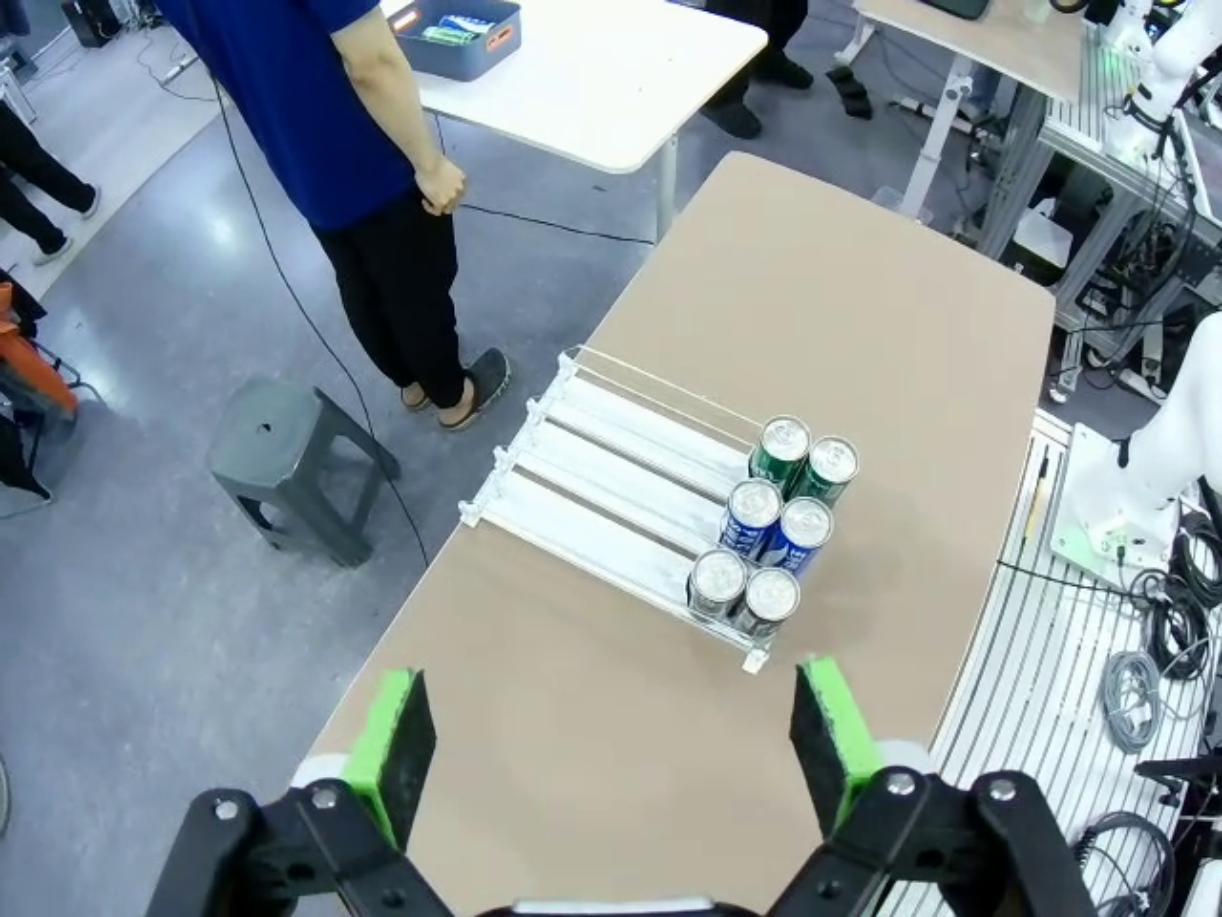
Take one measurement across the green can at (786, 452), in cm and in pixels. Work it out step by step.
Real size ~ 4.8 cm
Edges: (760, 440), (803, 460)
Apparent size = sqrt((803 - 760)**2 + (460 - 440)**2) = 47 px
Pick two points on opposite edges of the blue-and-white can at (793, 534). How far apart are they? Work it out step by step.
Real size ~ 4.6 cm
Edges: (778, 525), (819, 550)
Apparent size = sqrt((819 - 778)**2 + (550 - 525)**2) = 48 px
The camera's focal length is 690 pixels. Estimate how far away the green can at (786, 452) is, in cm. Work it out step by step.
Distance = focal length * real size / apparent size = 690 * 4.8 / 47 = 70.5 cm
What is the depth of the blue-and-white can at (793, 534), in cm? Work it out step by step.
Distance = focal length * real size / apparent size = 690 * 4.6 / 48 = 66.1 cm
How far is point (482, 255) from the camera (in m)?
2.126
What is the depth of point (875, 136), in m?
2.427
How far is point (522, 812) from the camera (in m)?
0.652
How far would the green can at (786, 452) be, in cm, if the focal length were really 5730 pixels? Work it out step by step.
Distance = focal length * real size / apparent size = 5730 * 4.8 / 47 = 585.2 cm
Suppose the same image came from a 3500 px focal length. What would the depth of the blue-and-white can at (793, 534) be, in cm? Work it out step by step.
Distance = focal length * real size / apparent size = 3500 * 4.6 / 48 = 335.4 cm
